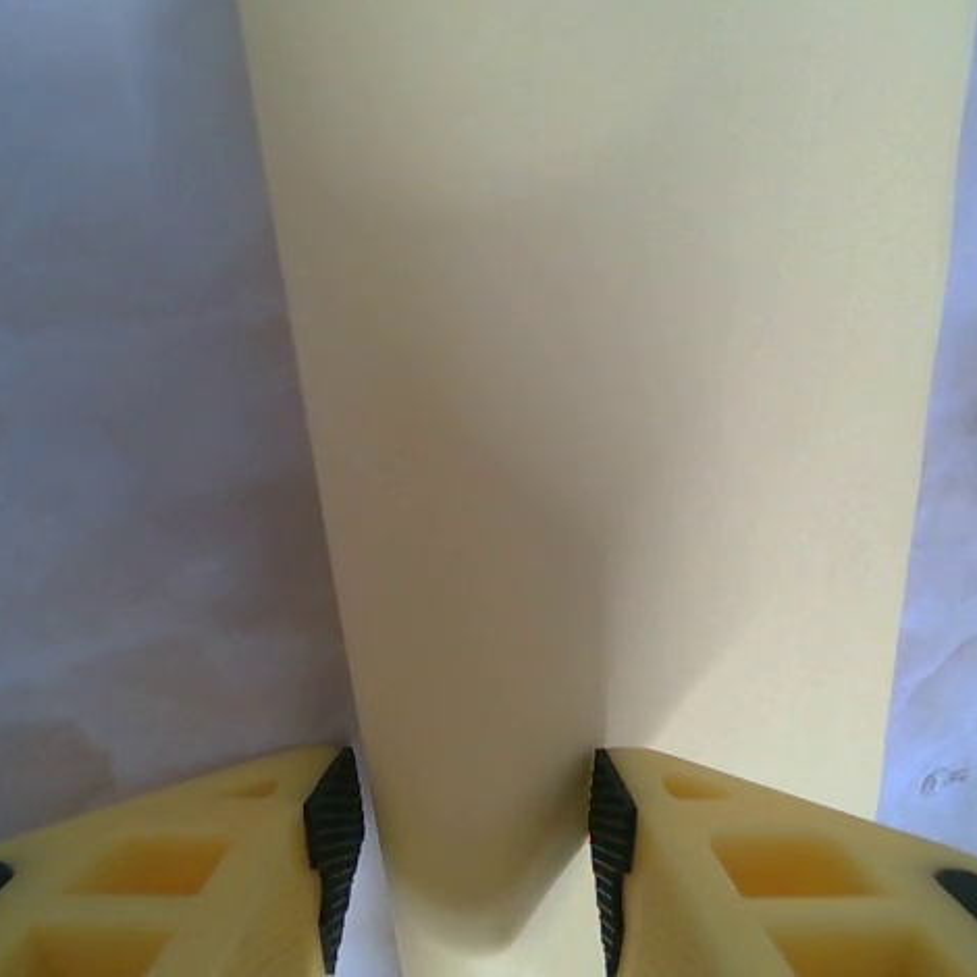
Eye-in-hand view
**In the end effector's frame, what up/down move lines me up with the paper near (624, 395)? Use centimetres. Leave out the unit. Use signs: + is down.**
-4.1

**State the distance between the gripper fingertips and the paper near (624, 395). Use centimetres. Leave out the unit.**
4.7

